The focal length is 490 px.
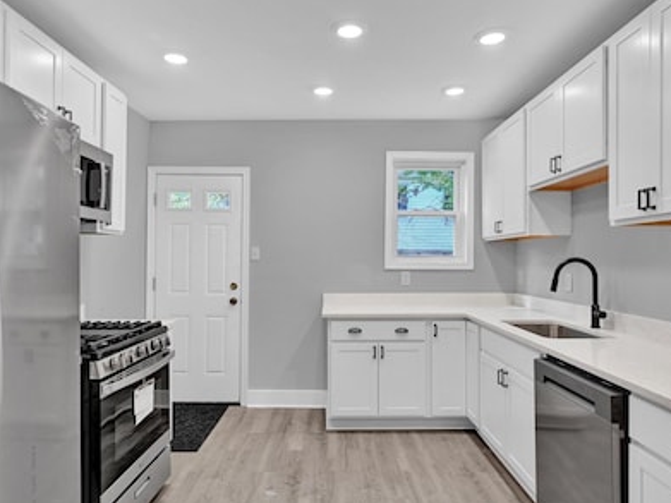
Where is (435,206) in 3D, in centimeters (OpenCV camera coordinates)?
(91, -40, 447)

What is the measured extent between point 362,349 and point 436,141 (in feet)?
6.57

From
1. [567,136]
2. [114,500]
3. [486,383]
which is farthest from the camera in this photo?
[486,383]

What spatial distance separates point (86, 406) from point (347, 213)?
2.82 metres

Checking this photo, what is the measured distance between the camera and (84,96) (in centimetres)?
271

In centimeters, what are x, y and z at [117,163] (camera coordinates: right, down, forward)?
(-134, -54, 305)

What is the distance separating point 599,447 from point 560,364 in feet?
1.43

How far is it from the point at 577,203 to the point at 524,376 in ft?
4.52

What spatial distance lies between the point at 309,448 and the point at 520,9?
2944 millimetres

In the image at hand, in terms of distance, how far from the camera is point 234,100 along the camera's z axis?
3.88 meters

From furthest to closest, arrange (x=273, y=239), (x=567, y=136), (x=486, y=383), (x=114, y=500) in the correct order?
(x=273, y=239) → (x=486, y=383) → (x=567, y=136) → (x=114, y=500)

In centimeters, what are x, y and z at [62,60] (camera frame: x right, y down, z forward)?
(-136, -95, 248)

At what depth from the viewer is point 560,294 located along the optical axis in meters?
3.50

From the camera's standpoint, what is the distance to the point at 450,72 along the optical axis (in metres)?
3.27

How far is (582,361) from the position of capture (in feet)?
6.35

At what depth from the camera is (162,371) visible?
271cm

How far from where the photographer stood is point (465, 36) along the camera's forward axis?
109 inches

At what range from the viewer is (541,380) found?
2.25 metres

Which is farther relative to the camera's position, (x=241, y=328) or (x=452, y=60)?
(x=241, y=328)

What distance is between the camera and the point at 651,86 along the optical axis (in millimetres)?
2047

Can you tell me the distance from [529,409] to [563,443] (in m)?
0.50

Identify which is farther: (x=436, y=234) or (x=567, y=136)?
(x=436, y=234)

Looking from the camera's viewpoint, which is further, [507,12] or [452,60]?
[452,60]
